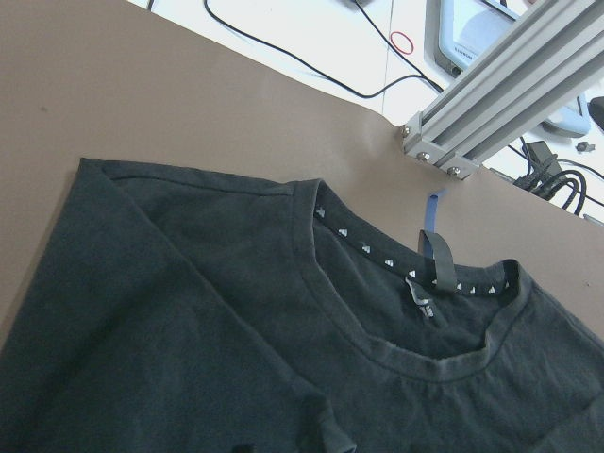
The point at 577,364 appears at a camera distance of 35.5 centimeters.
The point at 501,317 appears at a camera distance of 33.9 centimeters.
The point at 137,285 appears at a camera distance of 23.7 centimeters.
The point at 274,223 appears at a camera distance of 28.6 centimeters.
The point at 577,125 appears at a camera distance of 68.8 centimeters.
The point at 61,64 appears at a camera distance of 27.6 centimeters.
